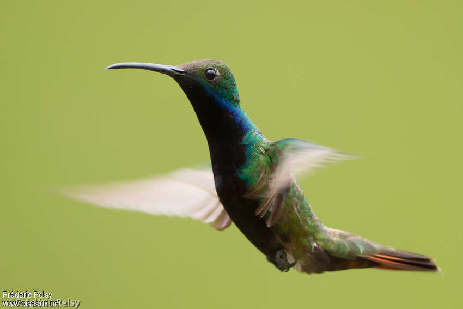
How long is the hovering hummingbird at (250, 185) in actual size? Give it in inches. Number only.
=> 4.4
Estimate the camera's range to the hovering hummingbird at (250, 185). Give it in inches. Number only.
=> 9.3
